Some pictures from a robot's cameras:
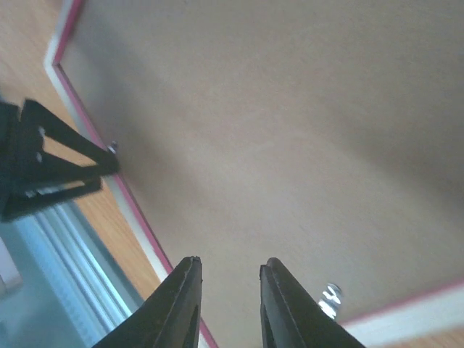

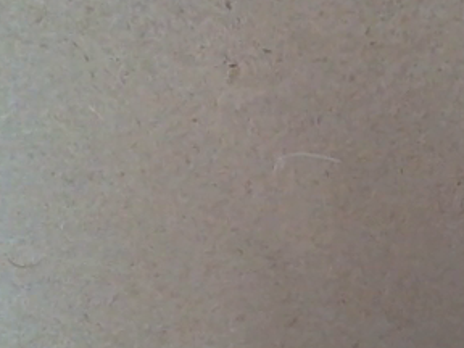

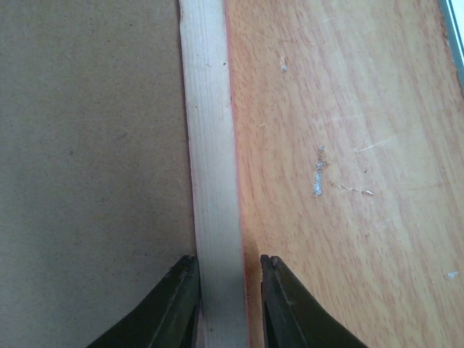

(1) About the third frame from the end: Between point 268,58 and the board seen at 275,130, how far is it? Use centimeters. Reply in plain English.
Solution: Roughly 4.2 centimeters in a straight line.
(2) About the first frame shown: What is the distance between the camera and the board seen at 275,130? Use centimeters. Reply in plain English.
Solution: Somewhere near 17.0 centimeters.
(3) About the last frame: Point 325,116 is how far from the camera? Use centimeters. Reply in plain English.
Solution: Roughly 10.4 centimeters from the viewpoint.
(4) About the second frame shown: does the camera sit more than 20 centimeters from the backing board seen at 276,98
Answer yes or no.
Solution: No
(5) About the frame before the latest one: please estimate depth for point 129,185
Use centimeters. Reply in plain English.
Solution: Close to 8.9 centimeters.
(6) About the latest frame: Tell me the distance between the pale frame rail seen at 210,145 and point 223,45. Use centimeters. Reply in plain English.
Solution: My estimate is 3.6 centimeters.
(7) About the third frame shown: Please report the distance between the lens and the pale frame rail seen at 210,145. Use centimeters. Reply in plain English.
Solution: Maybe 10.2 centimeters.
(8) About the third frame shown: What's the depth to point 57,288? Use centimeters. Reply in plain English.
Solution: Depth: 10.9 centimeters.
